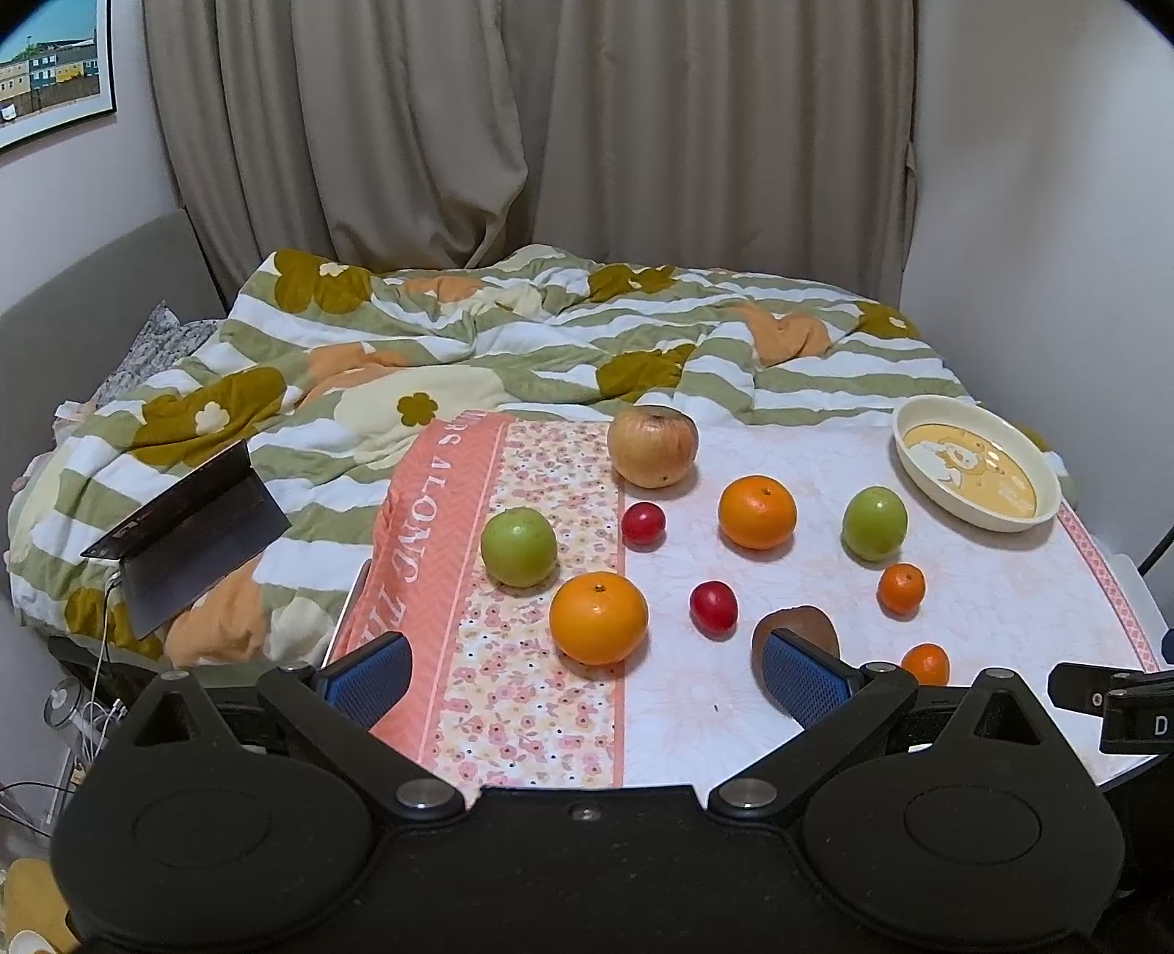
If the picture were mirrored vertically, on which side of the dark laptop would the small orange located at (596, 610) show up, right or left?
right
Shove the dark laptop away from the green apple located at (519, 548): does it go left or right in this picture?
left
A list sorted from nearest to farthest from the camera puts the red cherry tomato located at (642, 525) before the dark laptop. Is that order correct or wrong?
correct
For an observer way out past the dark laptop and the small orange located at (596, 610), facing the camera, which would be the foreground object, the small orange located at (596, 610) or the dark laptop?
the dark laptop
